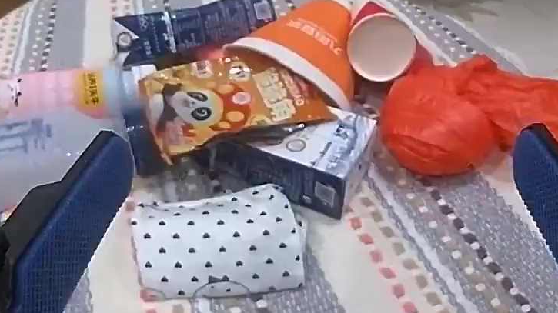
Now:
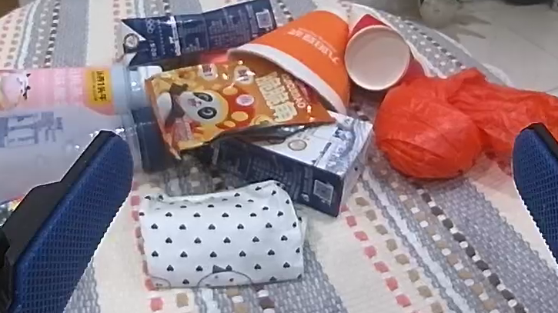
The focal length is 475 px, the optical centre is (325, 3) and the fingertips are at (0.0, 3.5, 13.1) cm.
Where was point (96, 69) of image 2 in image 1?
[88, 71]
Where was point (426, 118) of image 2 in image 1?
[433, 110]
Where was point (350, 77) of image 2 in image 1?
[353, 68]
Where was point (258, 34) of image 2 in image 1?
[256, 26]
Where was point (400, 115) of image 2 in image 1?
[406, 109]
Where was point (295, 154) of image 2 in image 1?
[293, 155]
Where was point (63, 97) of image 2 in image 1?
[54, 102]
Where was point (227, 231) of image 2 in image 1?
[223, 240]
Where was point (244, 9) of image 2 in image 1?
[241, 1]
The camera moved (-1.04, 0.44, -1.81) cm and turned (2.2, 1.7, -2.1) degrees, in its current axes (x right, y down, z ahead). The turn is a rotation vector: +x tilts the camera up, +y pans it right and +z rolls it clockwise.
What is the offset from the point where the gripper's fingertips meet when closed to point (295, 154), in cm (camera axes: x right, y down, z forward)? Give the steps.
In image 1: (293, 155)
Lens distortion: small
Without the rotation = (293, 155) rotated by (-2.2, -1.7, 2.1) degrees = (272, 174)
Shift in x = 272 - 295 = -23 px
Pixels from centre = 272 - 325 = -53 px
Depth = (focal length * move right - pixels from centre * move ahead) / shift = (475 * (-1.04) - (-53) * (-1.81)) / (-23) = (-494 - 95.93) / (-23) = -589.93 / (-23) = 25.6 cm
Right of the camera ~ -1.7 cm
Down from the camera ~ 8.5 cm
From the fingertips = (right, down, depth) - fingertips = (-1.7, 8.5, 25.6) - (0.0, 3.5, 13.1) = (-1.7, 5.0, 12.5) cm
Between the fingers? no
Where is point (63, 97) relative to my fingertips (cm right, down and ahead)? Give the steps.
In image 1: (54, 102)
Lens distortion: too large to triangulate
Depth by eye ~ 26.6 cm
Right of the camera ~ -16.8 cm
Down from the camera ~ 6.0 cm
From the fingertips = (right, down, depth) - fingertips = (-16.8, 6.0, 26.6) - (0.0, 3.5, 13.1) = (-16.8, 2.5, 13.5) cm
Between the fingers? no
